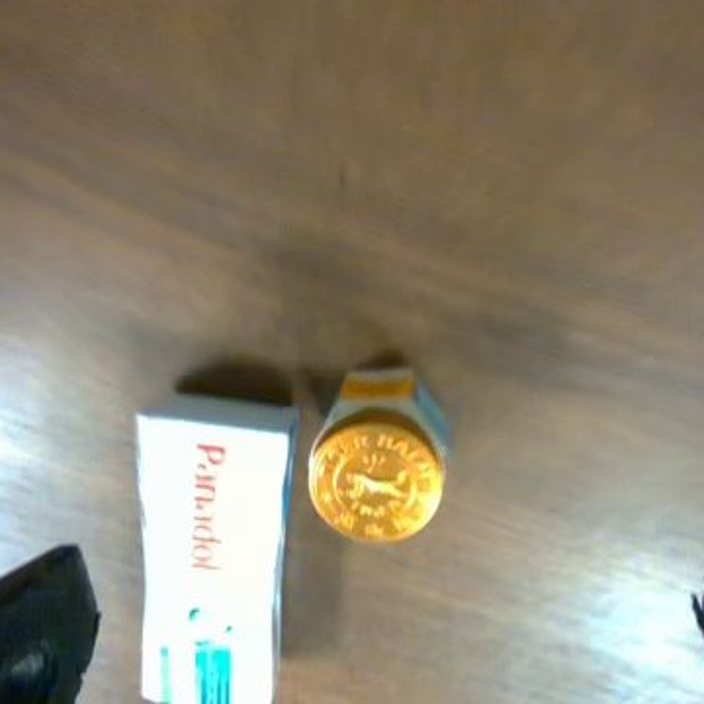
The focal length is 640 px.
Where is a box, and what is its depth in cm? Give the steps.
Location: (214, 440)
Edges: (143, 550), (282, 550)
Size in the image = 282 − 143 = 139 px
Physical size ≈ 4.8 cm
Distance = focal length × physical size ÷ size in the image = 640 × 4.8 ÷ 139 = 22.1 cm
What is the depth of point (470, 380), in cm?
22.8
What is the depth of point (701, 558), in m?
0.245
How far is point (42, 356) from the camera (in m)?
0.232
